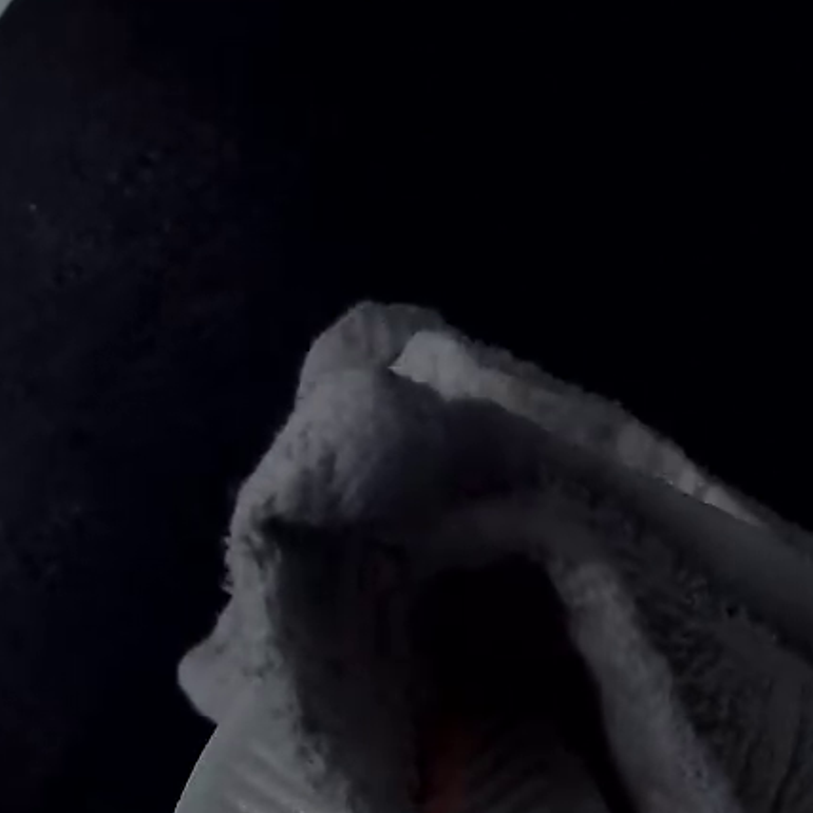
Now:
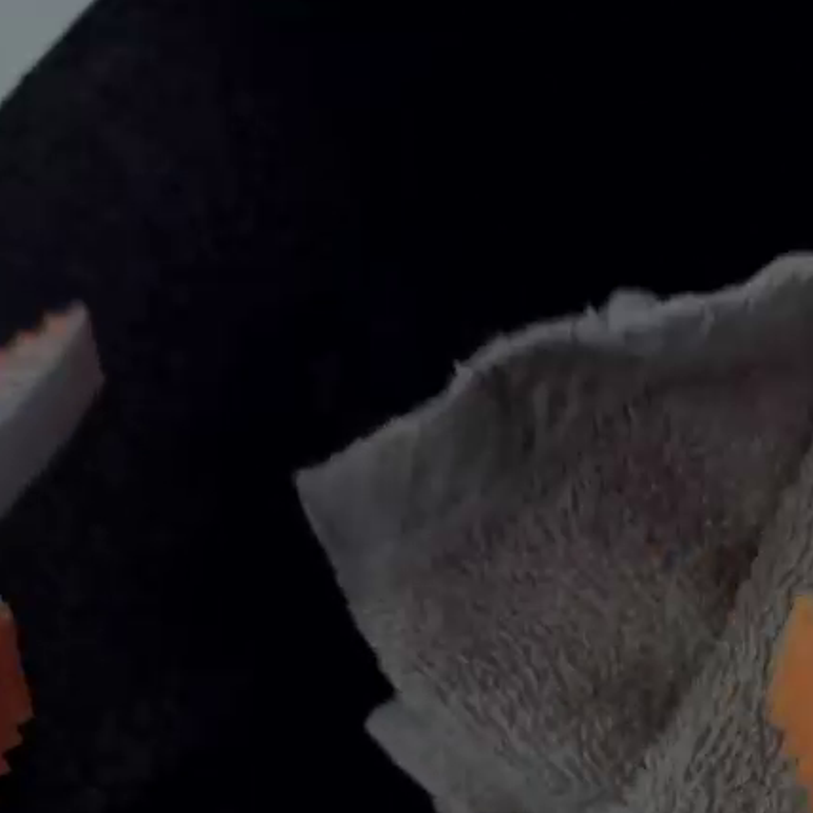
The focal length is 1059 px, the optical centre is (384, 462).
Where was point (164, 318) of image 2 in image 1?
[37, 346]
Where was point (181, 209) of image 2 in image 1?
[47, 250]
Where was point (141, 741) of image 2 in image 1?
[37, 720]
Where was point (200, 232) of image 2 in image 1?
[62, 267]
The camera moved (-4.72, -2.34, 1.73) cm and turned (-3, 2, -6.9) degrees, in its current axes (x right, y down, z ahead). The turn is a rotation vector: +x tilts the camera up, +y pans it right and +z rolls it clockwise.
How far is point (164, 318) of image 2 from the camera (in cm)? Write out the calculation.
Match in image 1: (37, 346)
Lens distortion: too large to triangulate
Depth by eye: about 26.2 cm
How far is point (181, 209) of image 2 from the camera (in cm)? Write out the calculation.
Match in image 1: (47, 250)
Lens distortion: too large to triangulate
Depth by eye: about 27.0 cm
